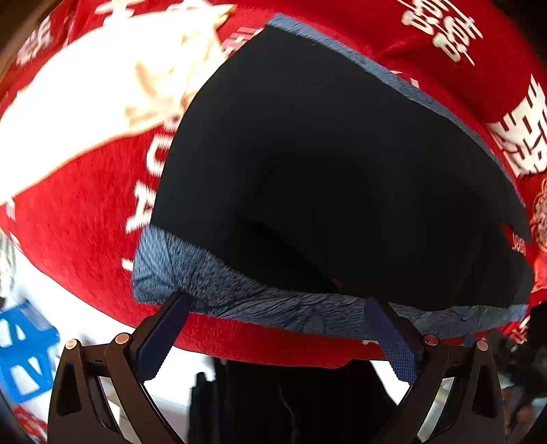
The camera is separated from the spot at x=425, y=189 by 16.8 centimeters.
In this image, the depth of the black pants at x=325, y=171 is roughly 14.4 centimeters.
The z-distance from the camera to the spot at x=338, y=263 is 13.9 centimeters.
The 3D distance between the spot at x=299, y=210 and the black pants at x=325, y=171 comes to 3.7 centimeters.
